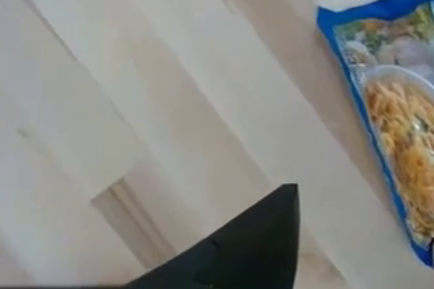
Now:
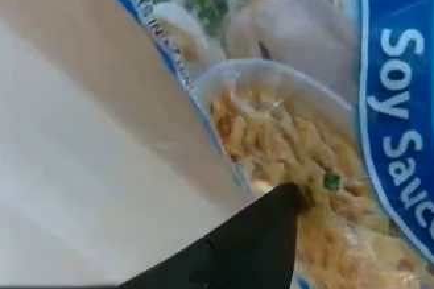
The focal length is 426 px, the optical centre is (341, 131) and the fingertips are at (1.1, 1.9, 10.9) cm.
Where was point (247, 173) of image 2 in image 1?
[379, 127]
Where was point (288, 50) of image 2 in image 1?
[407, 63]
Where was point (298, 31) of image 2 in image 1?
[412, 55]
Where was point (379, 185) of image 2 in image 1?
out of view
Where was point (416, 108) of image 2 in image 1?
out of view
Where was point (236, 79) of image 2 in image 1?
[381, 75]
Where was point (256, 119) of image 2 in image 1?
[388, 95]
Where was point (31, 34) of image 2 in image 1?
[277, 55]
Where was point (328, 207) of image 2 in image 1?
[421, 143]
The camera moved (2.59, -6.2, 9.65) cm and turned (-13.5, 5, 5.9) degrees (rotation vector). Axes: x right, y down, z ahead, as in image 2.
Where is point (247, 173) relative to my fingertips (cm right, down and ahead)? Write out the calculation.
Match in image 1: (379, 127)
Lens distortion: small
Without the rotation = (379, 127) rotated by (13.5, -5, -5.9) degrees = (336, 23)
Shift in y = 23 - 173 = -150 px
Pixels from centre = 23 - 131 = -108 px
Depth = (focal length × move down - pixels from centre × move ahead) / shift = (426 × (-6.2) - (-108) × 9.65) / (-150) = (-2641.2 - (-1042.2)) / (-150) = -1599 / (-150) = 10.7 cm
Right of the camera = (x - centre x) × depth / focal length = (247 - 341) × 10.7 / 426 = -2.4 cm
Down from the camera = (y - centre y) × depth / focal length = (173 - 131) × 10.7 / 426 = 1.1 cm
Offset = (right, down, depth) - fingertips = (-2.4, 1.1, 10.7) - (1.1, 1.9, 10.9) = (-3.5, -0.8, -0.2) cm
Would closing now pinch that exact spot? maybe
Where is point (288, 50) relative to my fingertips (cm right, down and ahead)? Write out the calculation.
Match in image 1: (407, 63)
Lens distortion: small
Without the rotation = (407, 63) rotated by (13.5, -5, -5.9) degrees = (359, -50)
Shift in y = -50 - 50 = -100 px
Pixels from centre = -50 - 131 = -181 px
Depth = (focal length × move down - pixels from centre × move ahead) / shift = (426 × (-6.2) - (-181) × 9.65) / (-100) = (-2641.2 - (-1746.65)) / (-100) = -894.55 / (-100) = 8.9 cm
Right of the camera = (x - centre x) × depth / focal length = (288 - 341) × 8.9 / 426 = -1.1 cm
Down from the camera = (y - centre y) × depth / focal length = (50 - 131) × 8.9 / 426 = -1.7 cm
Offset = (right, down, depth) - fingertips = (-1.1, -1.7, 8.9) - (1.1, 1.9, 10.9) = (-2.2, -3.6, -2.0) cm
Would closing now pinch that exact spot? no
